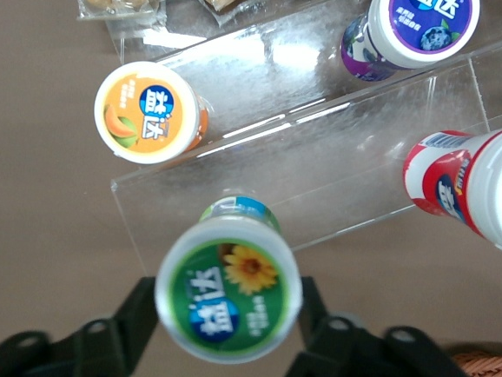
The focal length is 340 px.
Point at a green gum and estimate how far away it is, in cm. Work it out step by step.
Position in the image: (227, 299)
Edge pixels: (176, 343), (282, 238)
Apparent size = √((282 - 176)² + (343 - 238)²) = 149 px
True size ≈ 5.6 cm
Depth = focal length × true size / apparent size = 340 × 5.6 / 149 = 12.8 cm
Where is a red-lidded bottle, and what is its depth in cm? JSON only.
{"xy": [481, 188], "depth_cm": 13.1}
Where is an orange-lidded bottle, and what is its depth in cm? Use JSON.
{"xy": [149, 112], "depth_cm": 17.7}
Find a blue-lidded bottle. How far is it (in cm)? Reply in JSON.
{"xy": [419, 16], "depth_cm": 17.5}
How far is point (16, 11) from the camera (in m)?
0.336
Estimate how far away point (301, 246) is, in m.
0.210
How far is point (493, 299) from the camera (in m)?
0.369
